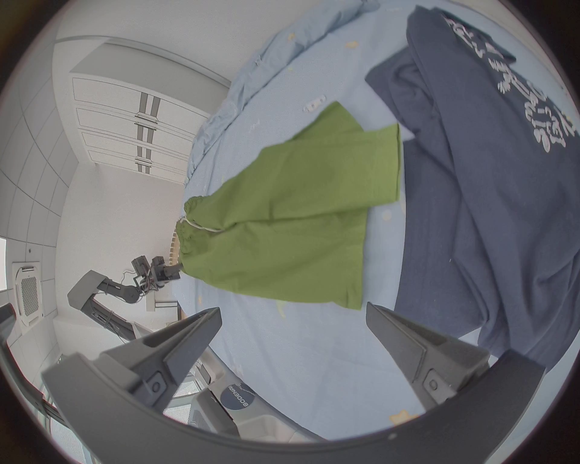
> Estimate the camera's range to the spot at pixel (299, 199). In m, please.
0.191 metres
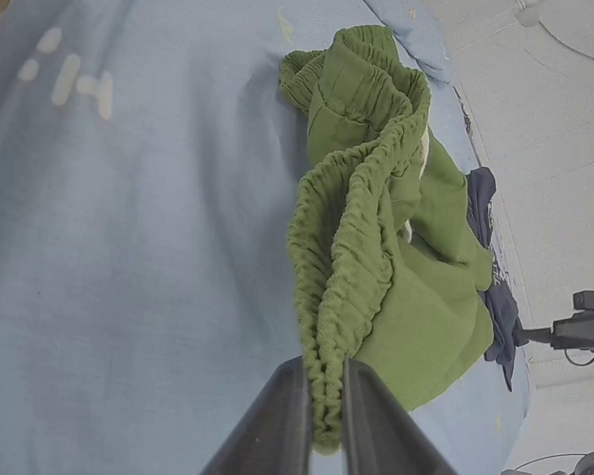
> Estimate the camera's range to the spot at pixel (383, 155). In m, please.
0.115 metres
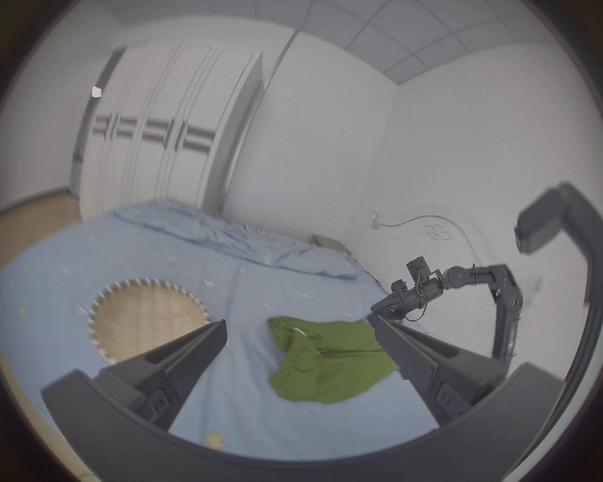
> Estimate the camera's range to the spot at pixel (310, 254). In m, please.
1.073 metres
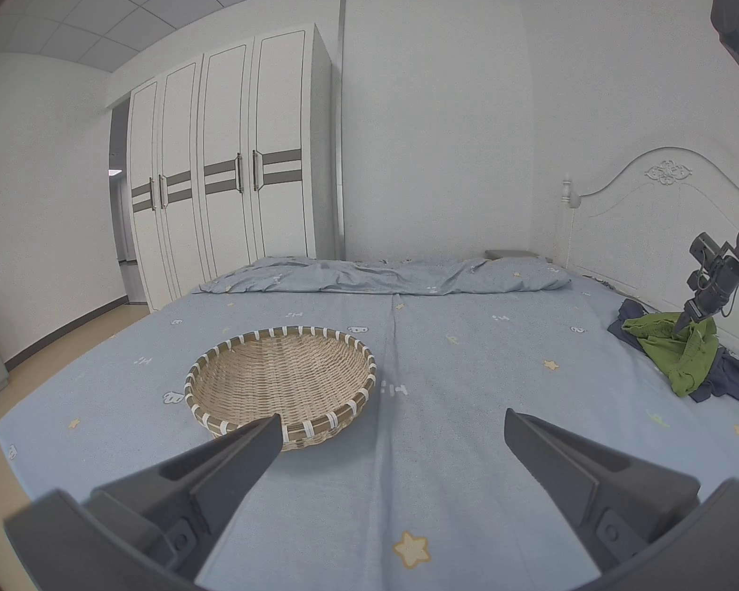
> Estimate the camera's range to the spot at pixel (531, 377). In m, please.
0.382 metres
